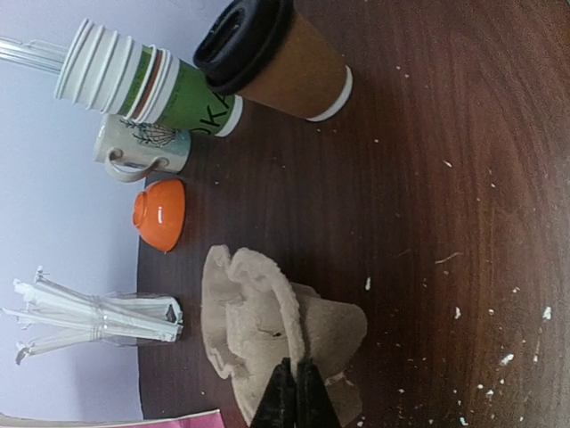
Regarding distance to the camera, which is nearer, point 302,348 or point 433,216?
point 302,348

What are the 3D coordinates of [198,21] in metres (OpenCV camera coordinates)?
(-0.169, -0.354, 0.430)

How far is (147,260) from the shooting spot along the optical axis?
1.691ft

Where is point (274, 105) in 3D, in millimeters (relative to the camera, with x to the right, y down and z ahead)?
(-14, -88, 214)

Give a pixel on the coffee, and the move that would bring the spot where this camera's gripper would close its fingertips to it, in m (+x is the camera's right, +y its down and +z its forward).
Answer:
(276,58), offset (-0.011, -0.153, 0.072)

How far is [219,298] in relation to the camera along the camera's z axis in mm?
251

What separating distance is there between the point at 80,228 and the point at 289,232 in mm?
483

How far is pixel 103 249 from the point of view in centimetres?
52.4

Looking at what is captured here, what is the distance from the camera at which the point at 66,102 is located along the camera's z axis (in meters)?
0.476

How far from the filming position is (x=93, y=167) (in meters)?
0.519

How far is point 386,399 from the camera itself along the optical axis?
170mm

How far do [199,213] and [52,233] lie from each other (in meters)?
0.351

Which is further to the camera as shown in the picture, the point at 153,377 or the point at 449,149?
the point at 153,377

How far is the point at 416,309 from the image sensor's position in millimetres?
169

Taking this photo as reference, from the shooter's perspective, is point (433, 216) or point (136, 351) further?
point (136, 351)

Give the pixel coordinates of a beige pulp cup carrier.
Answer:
(267, 330)

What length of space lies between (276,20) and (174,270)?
36.6cm

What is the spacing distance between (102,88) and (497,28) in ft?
1.081

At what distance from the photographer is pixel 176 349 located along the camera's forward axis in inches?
15.32
